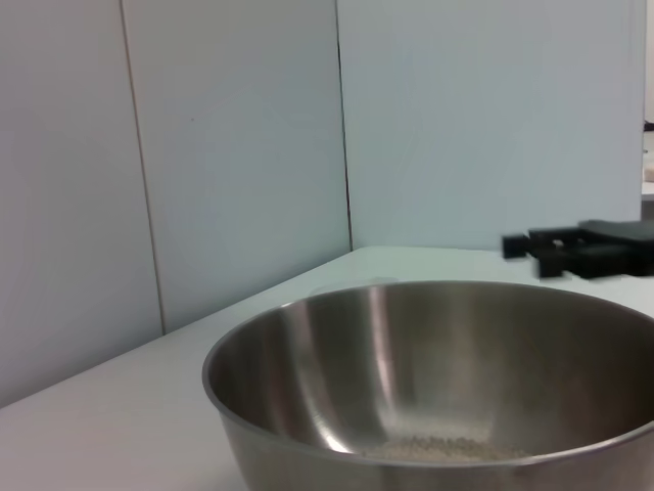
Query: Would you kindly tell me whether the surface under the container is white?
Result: Yes, it is white.
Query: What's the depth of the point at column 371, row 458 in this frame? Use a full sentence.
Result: The camera is separated from the point at column 371, row 458 by 20.5 centimetres.
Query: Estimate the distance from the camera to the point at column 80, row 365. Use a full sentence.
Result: The distance between the lens and the point at column 80, row 365 is 55.5 centimetres.
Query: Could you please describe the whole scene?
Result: A shiny metal bowl sits on a white surface, with some pale, grainy material visible at the bottom. Plain pale panels stand behind it, and a blurry black object reaches in from the right.
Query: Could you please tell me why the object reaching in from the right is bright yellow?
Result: It's actually black, not yellow.
